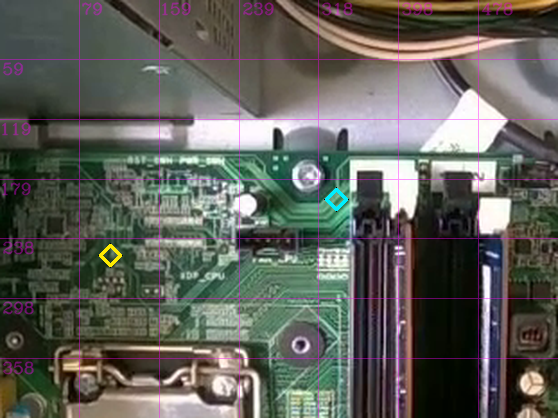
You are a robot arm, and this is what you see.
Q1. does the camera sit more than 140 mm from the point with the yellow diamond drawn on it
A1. Yes

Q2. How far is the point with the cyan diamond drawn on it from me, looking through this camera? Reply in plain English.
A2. Somewhere near 181 mm.

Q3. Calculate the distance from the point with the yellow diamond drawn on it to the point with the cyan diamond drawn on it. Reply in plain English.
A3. Somewhere around 60 mm.

